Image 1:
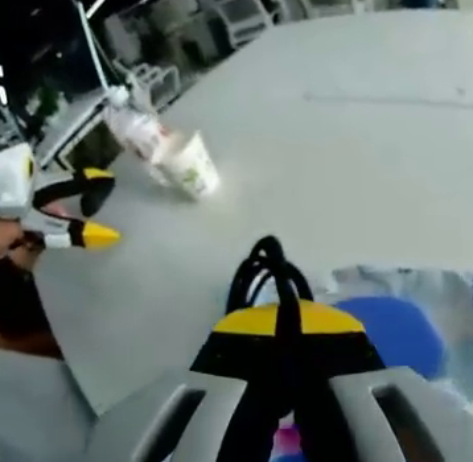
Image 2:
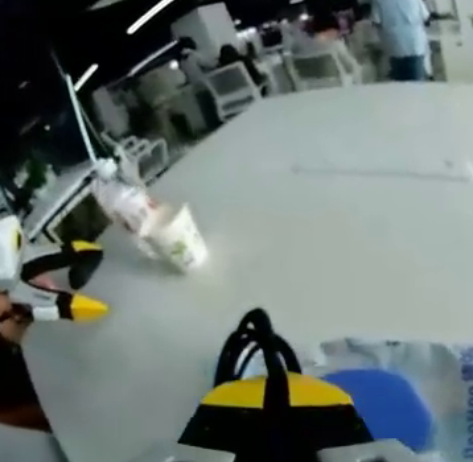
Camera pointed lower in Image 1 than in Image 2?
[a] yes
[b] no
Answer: [a]
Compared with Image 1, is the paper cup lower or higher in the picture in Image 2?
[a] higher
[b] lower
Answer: [b]
